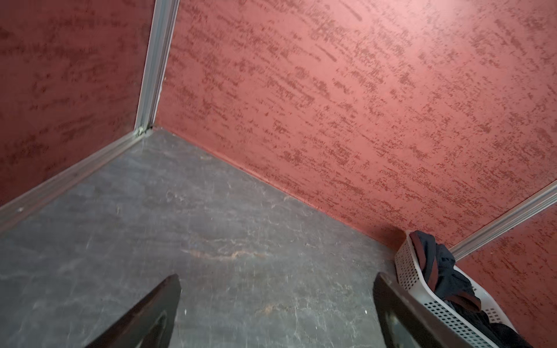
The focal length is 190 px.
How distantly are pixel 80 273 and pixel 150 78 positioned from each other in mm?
431

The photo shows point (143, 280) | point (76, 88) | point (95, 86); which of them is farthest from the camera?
point (95, 86)

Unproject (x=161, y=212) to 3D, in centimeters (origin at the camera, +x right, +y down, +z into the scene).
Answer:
(-22.8, 7.4, 38.8)

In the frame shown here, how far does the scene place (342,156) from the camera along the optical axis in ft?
2.01

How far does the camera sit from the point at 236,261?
0.40 meters

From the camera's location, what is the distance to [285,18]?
44.6 centimetres

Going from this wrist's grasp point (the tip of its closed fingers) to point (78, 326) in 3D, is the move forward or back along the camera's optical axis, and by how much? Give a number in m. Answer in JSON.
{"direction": "forward", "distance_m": 0.139}

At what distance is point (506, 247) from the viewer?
67.8cm

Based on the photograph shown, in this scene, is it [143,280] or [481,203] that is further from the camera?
[481,203]

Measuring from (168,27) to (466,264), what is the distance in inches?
48.13

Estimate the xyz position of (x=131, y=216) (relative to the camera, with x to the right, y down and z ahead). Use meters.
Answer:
(-0.263, 0.074, 0.353)

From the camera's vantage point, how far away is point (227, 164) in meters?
0.61

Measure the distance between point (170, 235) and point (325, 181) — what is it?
1.572ft

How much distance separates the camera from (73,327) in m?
0.23

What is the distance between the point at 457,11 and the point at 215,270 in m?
0.70

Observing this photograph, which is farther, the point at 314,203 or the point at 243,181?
the point at 314,203

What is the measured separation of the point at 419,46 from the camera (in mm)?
455

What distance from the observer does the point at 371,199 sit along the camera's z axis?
69.1cm

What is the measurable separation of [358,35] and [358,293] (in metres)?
0.59

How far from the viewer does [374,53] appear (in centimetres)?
46.9

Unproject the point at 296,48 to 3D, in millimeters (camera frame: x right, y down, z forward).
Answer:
(48, -281, 474)

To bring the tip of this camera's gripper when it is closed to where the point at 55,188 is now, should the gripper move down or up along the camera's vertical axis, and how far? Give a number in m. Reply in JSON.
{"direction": "up", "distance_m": 0.026}

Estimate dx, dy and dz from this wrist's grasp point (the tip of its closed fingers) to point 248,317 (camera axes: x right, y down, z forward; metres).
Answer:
(-0.047, 0.180, 0.239)

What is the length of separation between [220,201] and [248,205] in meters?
0.08

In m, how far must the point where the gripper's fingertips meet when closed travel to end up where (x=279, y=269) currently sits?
0.37

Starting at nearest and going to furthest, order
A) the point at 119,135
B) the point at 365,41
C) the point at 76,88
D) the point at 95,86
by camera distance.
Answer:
1. the point at 76,88
2. the point at 95,86
3. the point at 365,41
4. the point at 119,135

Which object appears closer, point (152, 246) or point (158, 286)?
point (158, 286)
